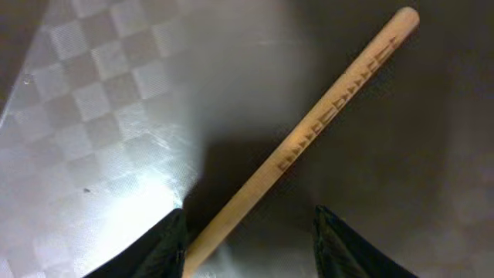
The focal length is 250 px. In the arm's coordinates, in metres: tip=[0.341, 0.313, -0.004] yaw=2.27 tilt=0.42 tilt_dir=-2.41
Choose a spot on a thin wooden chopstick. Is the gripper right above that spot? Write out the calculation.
Thin wooden chopstick: pixel (324, 123)
Going straight down, the gripper lands at: (244, 225)
Error right in the picture ≈ 0.030 m
Error up in the picture ≈ 0.040 m
Picture right, in the arm's axes = (cos(yaw), sin(yaw)) = (cos(2.27), sin(2.27)) = (-0.644, 0.765)
Picture up, in the arm's axes = (-sin(yaw), cos(yaw)) = (-0.765, -0.644)
Move = error right * picture right + error up * picture up = 0.030 * (-0.644, 0.765) + 0.040 * (-0.765, -0.644) = (-0.050, -0.003) m
Target = tip + move = (0.341, 0.313) + (-0.050, -0.003) = (0.291, 0.310) m
Length of the move = sqrt((-0.050)^2 + (-0.003)^2) = 0.050 m
Lined up (within 0.02 m)? 0.050 >= 0.02, so no
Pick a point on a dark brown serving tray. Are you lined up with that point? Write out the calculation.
Dark brown serving tray: pixel (432, 192)
Going straight down, the gripper lands at: (244, 225)
Error right in the picture ≈ 0.075 m
Error up in the picture ≈ 0.014 m
Picture right, in the arm's axes = (cos(yaw), sin(yaw)) = (cos(2.27), sin(2.27)) = (-0.644, 0.765)
Picture up, in the arm's axes = (-sin(yaw), cos(yaw)) = (-0.765, -0.644)
Move = error right * picture right + error up * picture up = 0.075 * (-0.644, 0.765) + 0.014 * (-0.765, -0.644) = (-0.059, 0.048) m
Target = tip + move = (0.341, 0.313) + (-0.059, 0.048) = (0.282, 0.361) m
Length of the move = sqrt((-0.059)^2 + 0.048^2) = 0.076 m
Lined up (within 0.02 m)? 0.076 >= 0.02, so no
